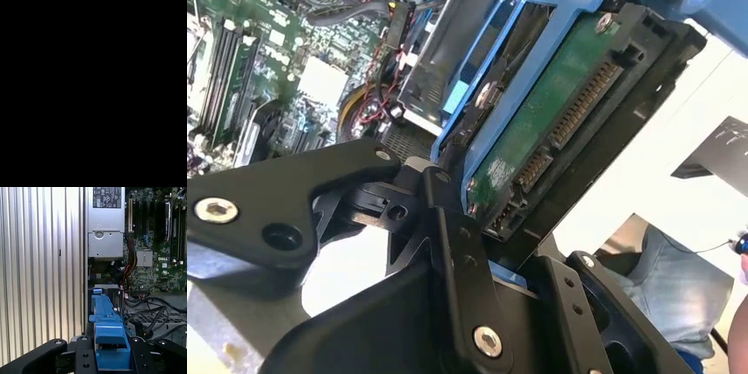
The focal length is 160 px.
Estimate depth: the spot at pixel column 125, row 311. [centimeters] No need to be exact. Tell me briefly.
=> 44 cm.
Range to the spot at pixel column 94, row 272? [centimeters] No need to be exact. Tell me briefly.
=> Around 34 cm.
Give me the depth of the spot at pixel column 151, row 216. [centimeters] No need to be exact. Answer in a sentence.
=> The depth is 42 cm.
